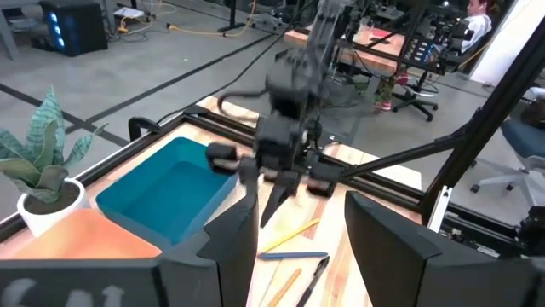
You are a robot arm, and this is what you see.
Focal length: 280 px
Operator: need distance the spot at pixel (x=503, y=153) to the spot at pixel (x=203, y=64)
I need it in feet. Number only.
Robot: 10.9
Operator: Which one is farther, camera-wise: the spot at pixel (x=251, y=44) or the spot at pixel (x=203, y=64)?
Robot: spot at pixel (x=251, y=44)
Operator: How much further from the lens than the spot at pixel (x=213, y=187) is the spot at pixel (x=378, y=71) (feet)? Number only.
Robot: 3.5
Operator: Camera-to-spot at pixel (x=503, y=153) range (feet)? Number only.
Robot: 8.9
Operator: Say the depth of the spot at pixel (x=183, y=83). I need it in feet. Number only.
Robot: 9.2
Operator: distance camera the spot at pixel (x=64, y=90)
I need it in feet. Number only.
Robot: 7.6
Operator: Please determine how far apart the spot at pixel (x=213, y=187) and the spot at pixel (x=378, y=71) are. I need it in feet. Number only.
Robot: 4.8
